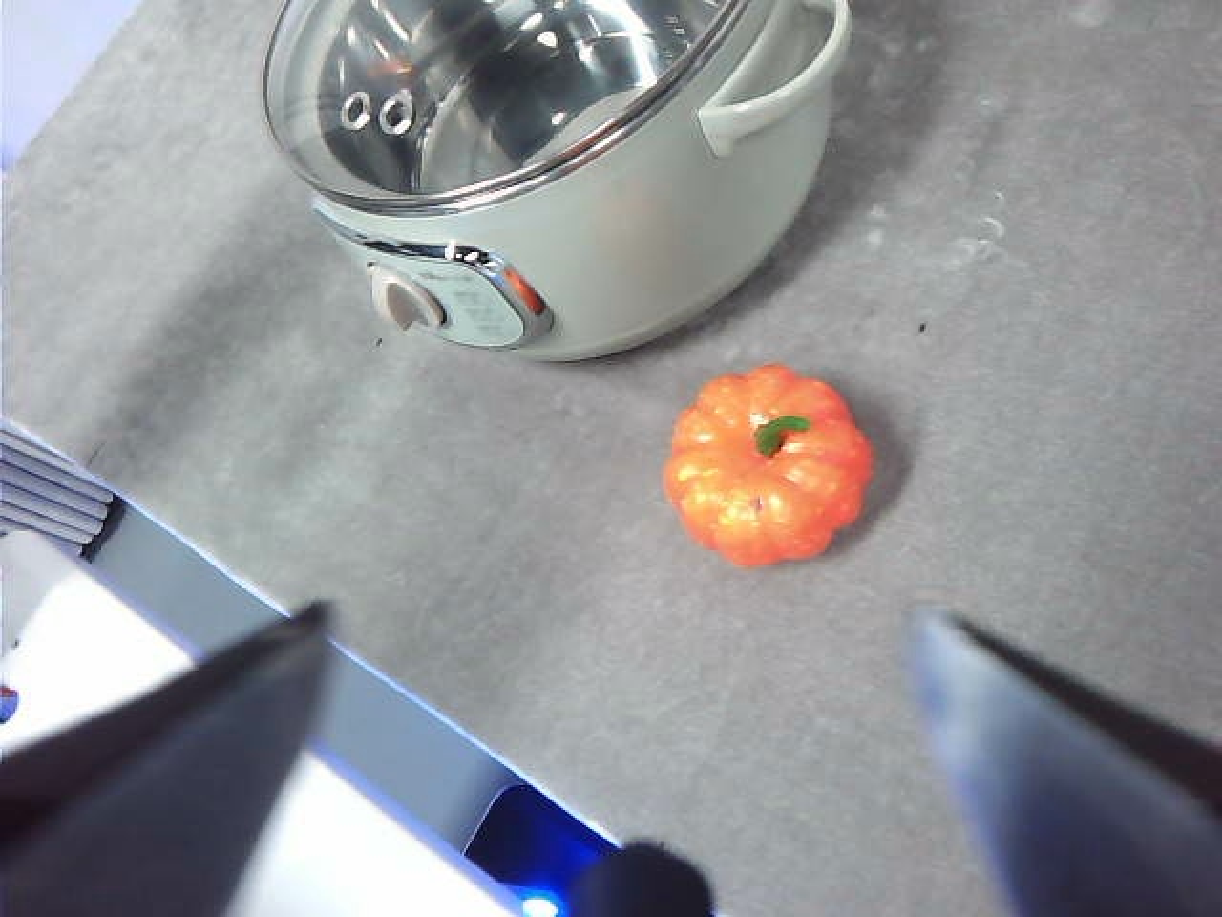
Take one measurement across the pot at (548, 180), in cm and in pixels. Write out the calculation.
True span: about 22.2 cm
Edges: (306, 179), (812, 179)
Apparent span = 812 - 306 = 506 px
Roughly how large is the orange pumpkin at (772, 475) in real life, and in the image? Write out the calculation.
True span: about 8.2 cm
Edges: (714, 378), (818, 552)
Apparent span = sqrt((818 - 714)^2 + (552 - 378)^2) = 203 px
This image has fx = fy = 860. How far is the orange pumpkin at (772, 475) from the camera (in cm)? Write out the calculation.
Distance from the camera = focal length * true span / apparent span = 860 * 8.2 / 203 = 34.7 cm
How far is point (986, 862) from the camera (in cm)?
29.8
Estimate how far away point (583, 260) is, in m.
0.351
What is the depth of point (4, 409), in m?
0.608
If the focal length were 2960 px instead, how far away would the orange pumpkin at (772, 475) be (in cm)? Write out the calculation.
Distance from the camera = focal length * true span / apparent span = 2960 * 8.2 / 203 = 119.6 cm
